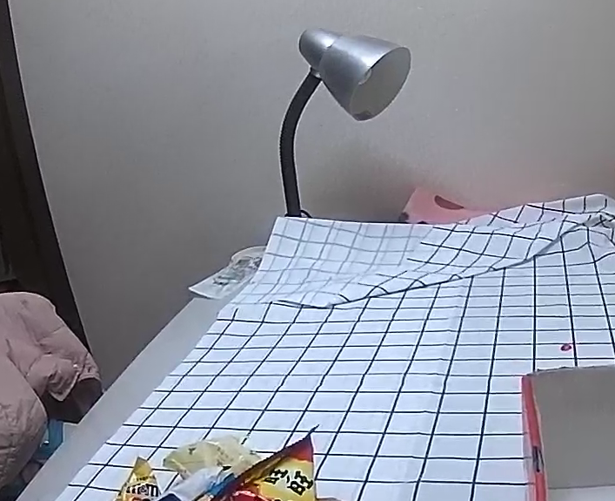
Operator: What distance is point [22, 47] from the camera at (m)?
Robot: roughly 1.381 m
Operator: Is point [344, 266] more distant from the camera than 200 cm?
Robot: no
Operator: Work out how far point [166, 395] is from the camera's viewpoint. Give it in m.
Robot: roughly 0.766 m
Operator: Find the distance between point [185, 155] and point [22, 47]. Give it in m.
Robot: roughly 0.507 m
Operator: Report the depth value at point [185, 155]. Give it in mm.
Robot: roughly 1375 mm
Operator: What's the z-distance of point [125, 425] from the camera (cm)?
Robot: roughly 71.4 cm
